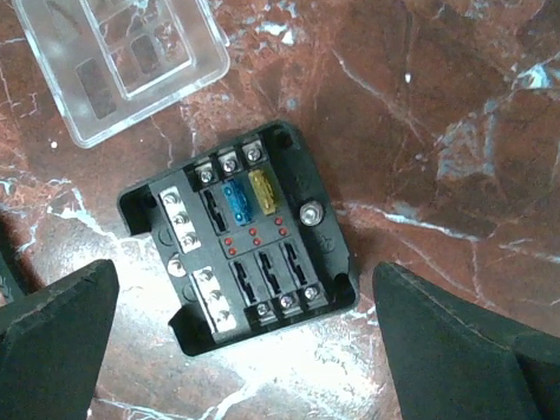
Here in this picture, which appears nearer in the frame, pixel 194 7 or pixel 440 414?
pixel 440 414

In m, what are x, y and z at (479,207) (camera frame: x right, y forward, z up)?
(0.088, 0.211, 0.001)

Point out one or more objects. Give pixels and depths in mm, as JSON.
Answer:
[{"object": "fuse box", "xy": [236, 239], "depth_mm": 207}]

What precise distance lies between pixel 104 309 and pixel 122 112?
114 millimetres

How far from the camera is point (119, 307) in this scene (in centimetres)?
25.0

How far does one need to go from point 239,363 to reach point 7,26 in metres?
0.219

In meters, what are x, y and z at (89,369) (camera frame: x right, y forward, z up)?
(-0.050, 0.118, -0.042)

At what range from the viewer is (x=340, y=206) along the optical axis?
0.728 feet

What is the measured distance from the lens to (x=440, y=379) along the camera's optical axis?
101mm

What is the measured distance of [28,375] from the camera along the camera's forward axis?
85 millimetres

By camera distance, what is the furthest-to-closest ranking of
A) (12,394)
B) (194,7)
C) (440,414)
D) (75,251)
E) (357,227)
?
(75,251)
(357,227)
(194,7)
(440,414)
(12,394)

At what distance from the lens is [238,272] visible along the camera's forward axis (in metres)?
0.208

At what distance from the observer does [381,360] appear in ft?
0.749

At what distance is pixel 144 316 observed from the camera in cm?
24.8

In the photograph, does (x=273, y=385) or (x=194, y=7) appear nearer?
(x=194, y=7)

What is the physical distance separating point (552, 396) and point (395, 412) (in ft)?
0.602

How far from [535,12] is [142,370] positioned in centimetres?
25.6

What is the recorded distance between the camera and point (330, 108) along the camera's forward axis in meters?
0.217
